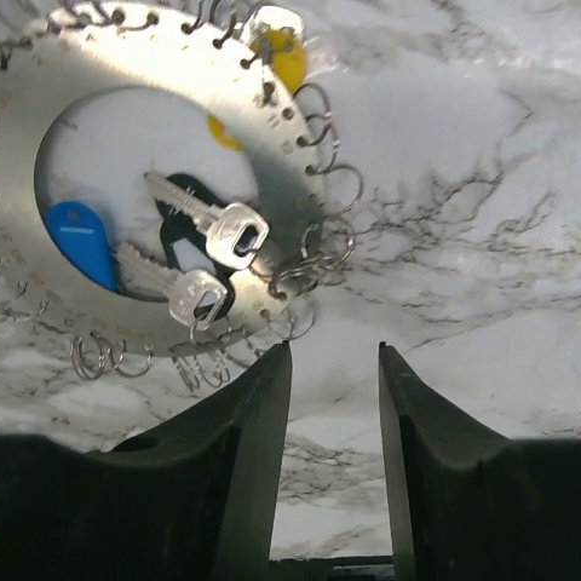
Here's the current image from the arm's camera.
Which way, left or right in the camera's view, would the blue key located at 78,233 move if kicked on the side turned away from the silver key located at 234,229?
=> right
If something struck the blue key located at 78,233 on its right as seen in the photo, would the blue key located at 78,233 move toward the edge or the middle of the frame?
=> the edge
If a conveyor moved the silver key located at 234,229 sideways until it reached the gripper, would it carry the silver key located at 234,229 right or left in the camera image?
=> right
